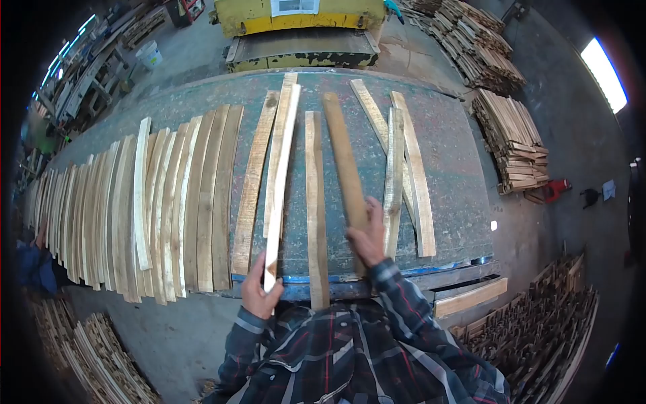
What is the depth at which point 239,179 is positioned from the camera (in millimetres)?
530

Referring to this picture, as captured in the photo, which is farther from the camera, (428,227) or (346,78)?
(346,78)

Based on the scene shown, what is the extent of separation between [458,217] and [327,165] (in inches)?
17.79

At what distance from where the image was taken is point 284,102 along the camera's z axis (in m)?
0.560

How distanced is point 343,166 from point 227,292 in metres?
0.455

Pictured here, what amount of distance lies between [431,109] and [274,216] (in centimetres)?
68.1

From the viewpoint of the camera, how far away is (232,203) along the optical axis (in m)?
0.521

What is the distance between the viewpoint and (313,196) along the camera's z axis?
0.526m

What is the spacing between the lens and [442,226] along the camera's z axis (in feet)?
1.874

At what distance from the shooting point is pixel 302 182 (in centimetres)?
55.2

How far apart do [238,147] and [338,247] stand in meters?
0.403

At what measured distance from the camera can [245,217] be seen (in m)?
0.495

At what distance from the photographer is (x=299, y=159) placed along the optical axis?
0.562 metres

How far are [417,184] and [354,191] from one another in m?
0.187

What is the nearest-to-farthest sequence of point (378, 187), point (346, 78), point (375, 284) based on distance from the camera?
1. point (375, 284)
2. point (378, 187)
3. point (346, 78)

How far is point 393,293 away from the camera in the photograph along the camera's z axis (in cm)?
38.8

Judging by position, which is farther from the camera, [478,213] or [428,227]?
[478,213]

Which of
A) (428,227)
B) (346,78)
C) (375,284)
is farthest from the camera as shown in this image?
(346,78)

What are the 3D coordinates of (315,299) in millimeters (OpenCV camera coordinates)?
(-32, 215, 475)

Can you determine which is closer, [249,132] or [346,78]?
[249,132]

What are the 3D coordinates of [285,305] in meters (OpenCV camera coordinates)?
(-0.129, 0.285, 0.572)

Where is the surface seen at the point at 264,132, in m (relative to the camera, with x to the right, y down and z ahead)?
(-0.183, -0.227, 0.544)

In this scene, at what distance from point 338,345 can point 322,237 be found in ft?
0.931
